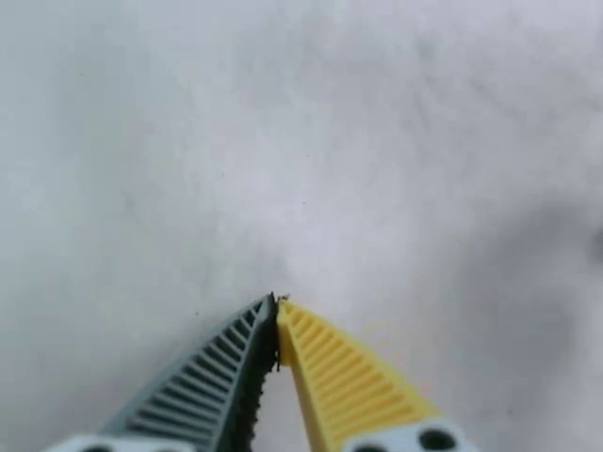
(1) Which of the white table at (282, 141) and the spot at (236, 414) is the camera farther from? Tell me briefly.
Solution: The white table at (282, 141) is farther.
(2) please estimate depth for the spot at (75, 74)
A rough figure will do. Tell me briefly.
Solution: About 18 cm from the camera.
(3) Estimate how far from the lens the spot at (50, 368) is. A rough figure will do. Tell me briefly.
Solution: Its depth is about 15 cm.
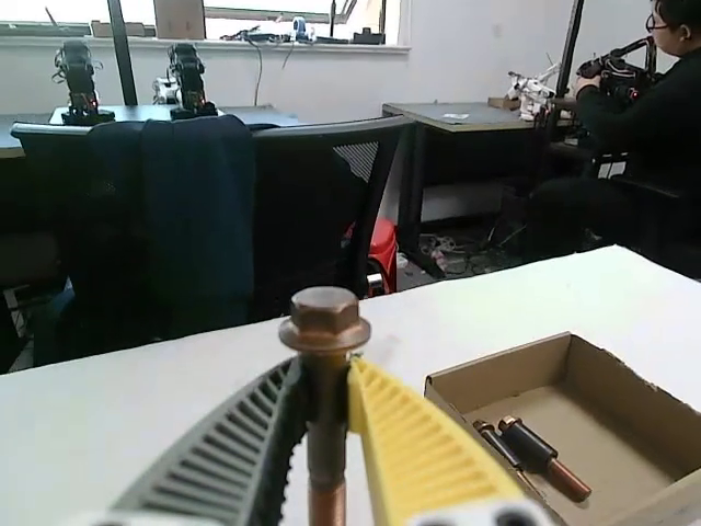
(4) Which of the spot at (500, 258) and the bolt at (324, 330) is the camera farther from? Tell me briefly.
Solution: The spot at (500, 258) is farther.
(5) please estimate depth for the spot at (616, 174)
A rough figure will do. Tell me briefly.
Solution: About 175 cm from the camera.
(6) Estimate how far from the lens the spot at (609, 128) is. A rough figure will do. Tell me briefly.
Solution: Its depth is about 162 cm.
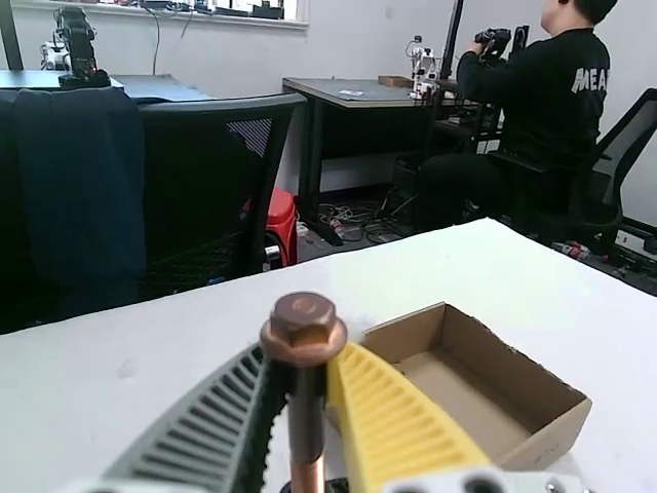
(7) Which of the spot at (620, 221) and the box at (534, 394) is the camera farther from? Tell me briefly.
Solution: The spot at (620, 221) is farther.
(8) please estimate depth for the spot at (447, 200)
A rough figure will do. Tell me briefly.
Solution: About 199 cm from the camera.
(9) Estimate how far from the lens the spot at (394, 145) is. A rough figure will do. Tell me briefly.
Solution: Its depth is about 267 cm.
